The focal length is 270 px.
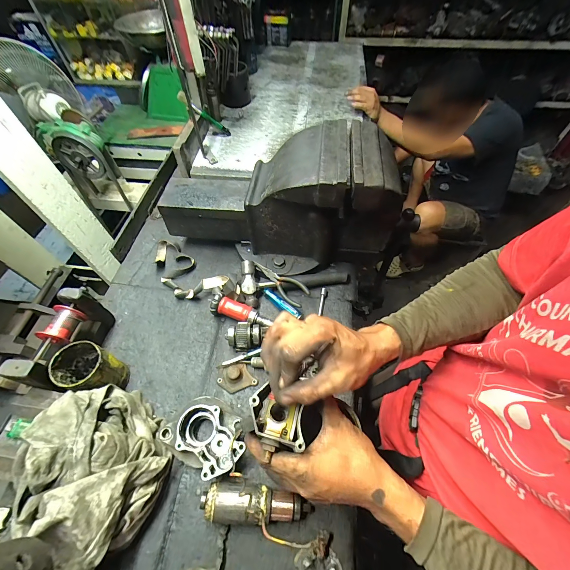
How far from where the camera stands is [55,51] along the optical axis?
120.5cm

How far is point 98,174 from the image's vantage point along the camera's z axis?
2.726ft

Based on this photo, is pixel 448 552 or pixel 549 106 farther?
pixel 549 106

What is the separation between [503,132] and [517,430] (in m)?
1.346

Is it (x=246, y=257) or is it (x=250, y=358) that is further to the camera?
(x=246, y=257)

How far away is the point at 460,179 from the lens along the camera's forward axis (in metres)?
1.310

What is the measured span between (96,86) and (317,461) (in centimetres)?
180.8

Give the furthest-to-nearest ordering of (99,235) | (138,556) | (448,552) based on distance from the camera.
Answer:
(99,235) → (138,556) → (448,552)

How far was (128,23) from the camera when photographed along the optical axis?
994mm

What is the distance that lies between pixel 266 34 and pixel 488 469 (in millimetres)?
1994

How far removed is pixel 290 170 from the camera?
494 mm

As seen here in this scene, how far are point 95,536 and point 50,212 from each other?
0.628 m

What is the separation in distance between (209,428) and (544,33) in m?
2.832

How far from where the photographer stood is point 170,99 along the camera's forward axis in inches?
43.88

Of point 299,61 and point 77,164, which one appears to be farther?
point 299,61

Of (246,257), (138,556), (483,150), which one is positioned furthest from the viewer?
(483,150)

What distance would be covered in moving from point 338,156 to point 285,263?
0.858 ft

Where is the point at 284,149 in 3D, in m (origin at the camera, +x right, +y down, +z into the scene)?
(-0.002, -0.279, 0.558)

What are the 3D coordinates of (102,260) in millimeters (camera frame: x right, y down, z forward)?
(-531, -72, 791)

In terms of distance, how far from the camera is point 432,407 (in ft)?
1.179

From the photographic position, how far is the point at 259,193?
0.547m

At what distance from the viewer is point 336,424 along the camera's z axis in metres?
0.311

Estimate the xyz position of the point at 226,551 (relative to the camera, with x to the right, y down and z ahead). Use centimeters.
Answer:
(-8.8, 39.8, 40.5)
